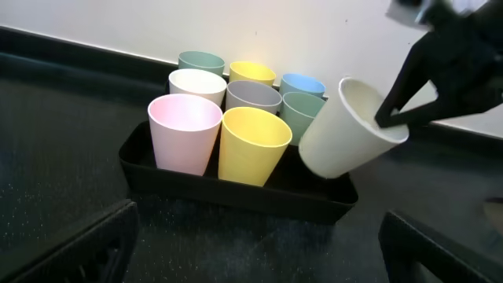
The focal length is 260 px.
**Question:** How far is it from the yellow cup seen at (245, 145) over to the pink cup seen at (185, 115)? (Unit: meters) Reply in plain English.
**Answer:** That's roughly 0.094 m.

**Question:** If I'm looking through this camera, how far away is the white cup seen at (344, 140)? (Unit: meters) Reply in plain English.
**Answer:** Depth: 0.253 m.

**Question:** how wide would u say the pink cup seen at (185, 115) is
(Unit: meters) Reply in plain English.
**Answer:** It's about 0.068 m across.

